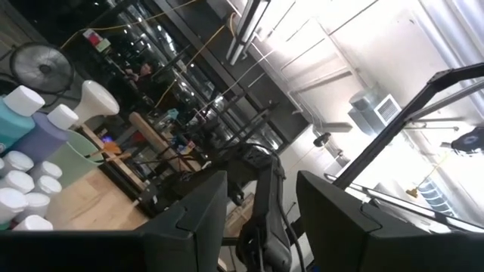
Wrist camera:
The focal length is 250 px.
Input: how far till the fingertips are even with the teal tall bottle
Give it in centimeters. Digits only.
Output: 15.9
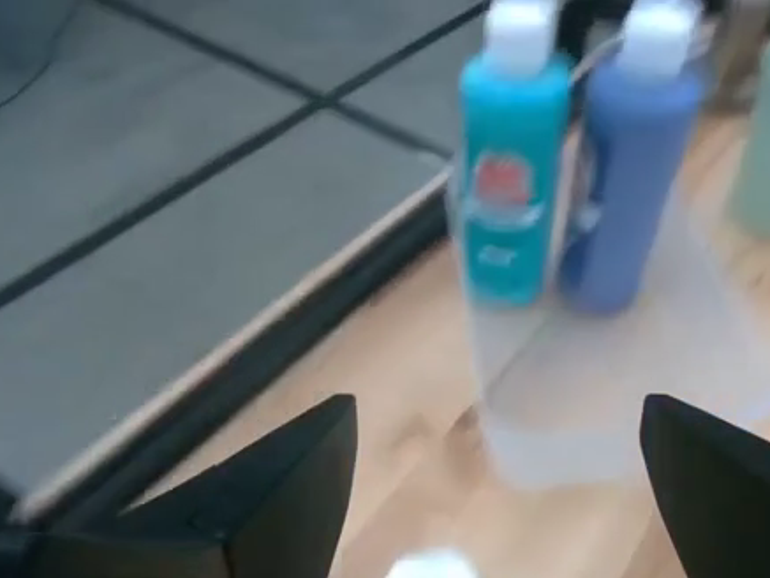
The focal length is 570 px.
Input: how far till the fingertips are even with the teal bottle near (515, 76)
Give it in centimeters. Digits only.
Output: 17.0
